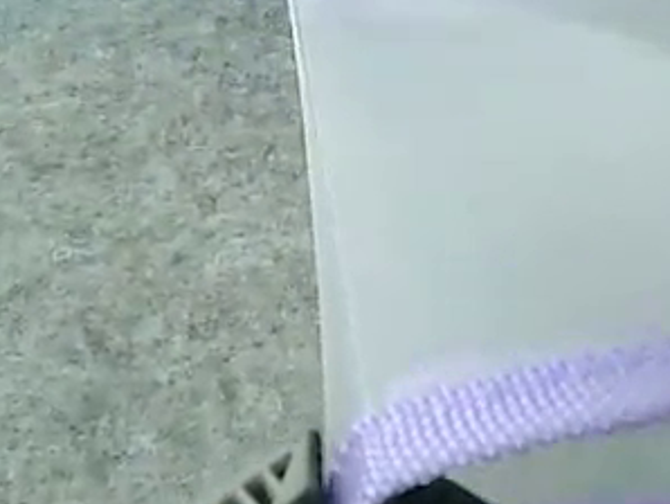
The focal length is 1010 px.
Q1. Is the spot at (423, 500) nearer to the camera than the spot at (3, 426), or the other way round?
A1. The spot at (423, 500) is nearer.

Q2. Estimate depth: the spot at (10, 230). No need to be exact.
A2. 11 inches or so.

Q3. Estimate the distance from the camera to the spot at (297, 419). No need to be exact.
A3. The spot at (297, 419) sits about 9 inches away.

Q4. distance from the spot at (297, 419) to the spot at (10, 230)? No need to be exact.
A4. Straight line: 4 inches.

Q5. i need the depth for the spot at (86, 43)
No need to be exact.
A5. 12 inches or so.

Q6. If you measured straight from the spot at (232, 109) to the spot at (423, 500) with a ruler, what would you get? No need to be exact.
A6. Around 8 inches, point to point.

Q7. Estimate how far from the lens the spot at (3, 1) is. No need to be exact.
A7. The depth is 13 inches.

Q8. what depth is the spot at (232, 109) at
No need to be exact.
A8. Around 11 inches.

